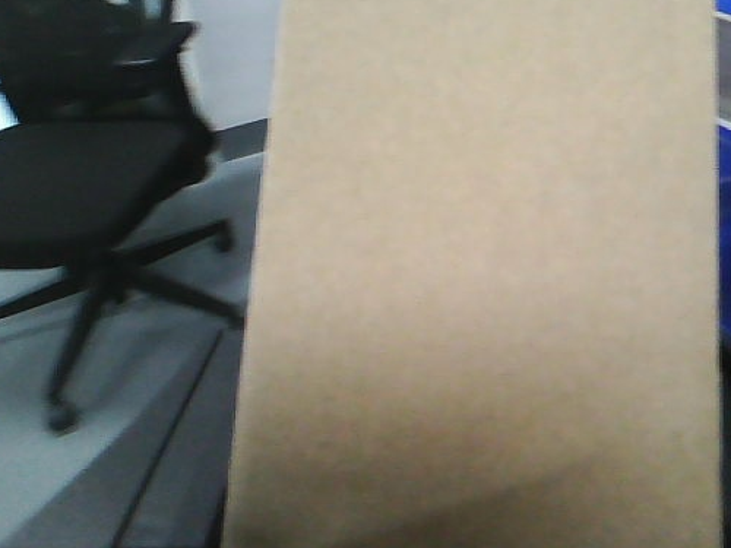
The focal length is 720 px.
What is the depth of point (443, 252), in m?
0.08
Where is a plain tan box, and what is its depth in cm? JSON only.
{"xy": [489, 215], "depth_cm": 7.9}
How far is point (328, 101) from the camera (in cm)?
8.0
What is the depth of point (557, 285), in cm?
7.8
